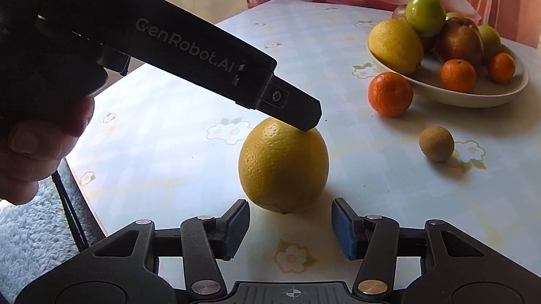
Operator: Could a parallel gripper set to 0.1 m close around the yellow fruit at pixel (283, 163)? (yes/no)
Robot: yes
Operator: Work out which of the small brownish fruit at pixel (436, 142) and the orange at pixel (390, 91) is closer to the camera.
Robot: small brownish fruit
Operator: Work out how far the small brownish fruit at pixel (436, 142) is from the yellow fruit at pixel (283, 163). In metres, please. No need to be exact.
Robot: 0.12
